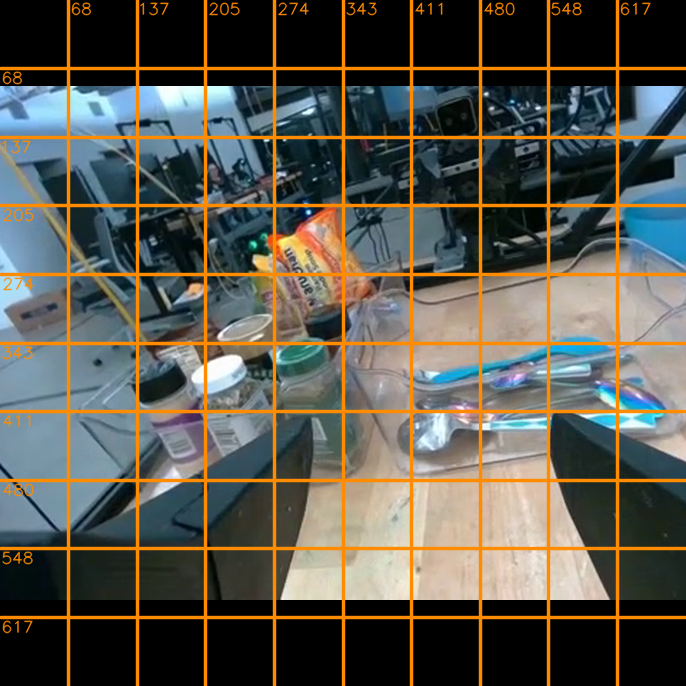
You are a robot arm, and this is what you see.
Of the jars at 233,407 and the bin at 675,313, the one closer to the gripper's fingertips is the bin.
